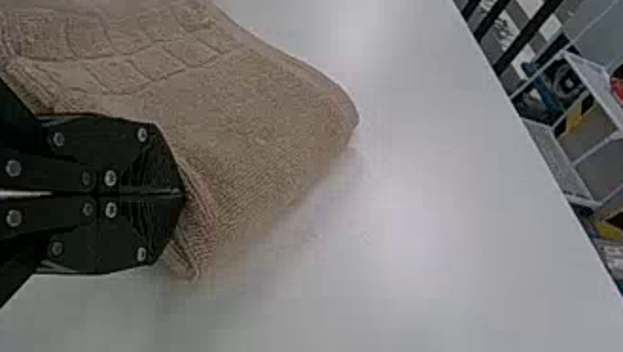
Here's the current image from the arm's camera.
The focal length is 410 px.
Operator: What's the z-distance of point x=364, y=241 from the camera? Reply in plain English.
Robot: Maybe 0.276 meters.
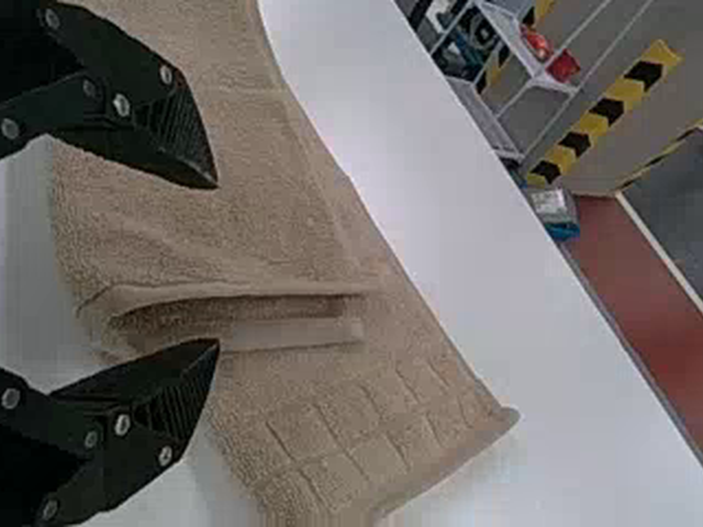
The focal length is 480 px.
Operator: What's the z-distance of the towel located at x=280, y=220 from the camera? Reply in plain English.
Robot: Maybe 0.327 meters.
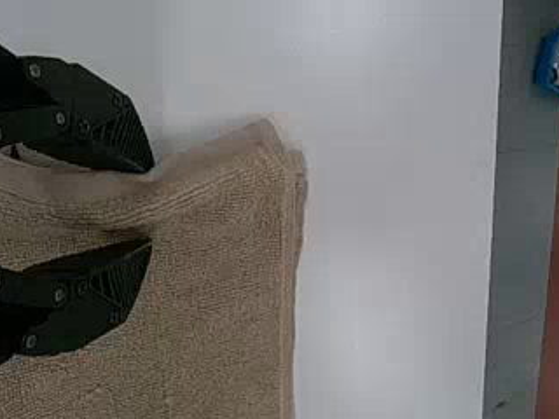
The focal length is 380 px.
Operator: What's the z-distance of the towel located at x=215, y=287 from the camera? Reply in plain English.
Robot: Maybe 0.220 meters.
